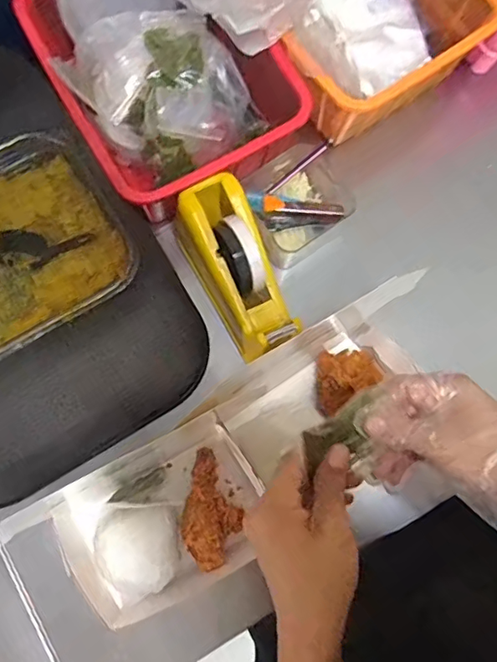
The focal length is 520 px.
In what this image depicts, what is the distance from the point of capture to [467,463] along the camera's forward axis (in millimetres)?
371

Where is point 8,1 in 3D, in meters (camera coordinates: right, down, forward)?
(-0.253, -0.346, 0.547)

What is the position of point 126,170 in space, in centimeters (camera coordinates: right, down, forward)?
(-14.5, -19.0, 62.0)

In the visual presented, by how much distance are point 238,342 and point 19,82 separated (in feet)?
1.247

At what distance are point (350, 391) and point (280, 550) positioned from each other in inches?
9.27

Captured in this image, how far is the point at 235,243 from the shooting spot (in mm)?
519

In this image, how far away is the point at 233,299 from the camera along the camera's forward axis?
542 mm

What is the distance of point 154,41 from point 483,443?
0.510 meters

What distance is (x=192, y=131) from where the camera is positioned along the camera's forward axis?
1.890ft

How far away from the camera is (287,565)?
1.155 ft

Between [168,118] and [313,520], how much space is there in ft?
1.499

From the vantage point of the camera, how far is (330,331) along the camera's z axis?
0.589 metres

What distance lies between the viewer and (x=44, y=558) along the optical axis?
1.766 ft

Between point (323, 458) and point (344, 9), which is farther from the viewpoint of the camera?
point (344, 9)

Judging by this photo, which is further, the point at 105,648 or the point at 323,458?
the point at 105,648

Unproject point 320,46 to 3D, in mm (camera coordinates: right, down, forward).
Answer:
(73, -294, 561)

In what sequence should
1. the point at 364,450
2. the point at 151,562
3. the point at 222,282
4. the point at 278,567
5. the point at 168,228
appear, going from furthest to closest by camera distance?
the point at 168,228, the point at 222,282, the point at 151,562, the point at 364,450, the point at 278,567

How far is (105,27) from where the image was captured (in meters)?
0.557

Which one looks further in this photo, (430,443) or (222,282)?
(222,282)

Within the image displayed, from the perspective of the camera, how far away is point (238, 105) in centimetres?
59.5

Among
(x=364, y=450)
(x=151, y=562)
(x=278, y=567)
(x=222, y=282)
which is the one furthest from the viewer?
(x=222, y=282)

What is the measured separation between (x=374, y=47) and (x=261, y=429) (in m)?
0.451

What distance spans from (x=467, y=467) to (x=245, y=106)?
442 millimetres
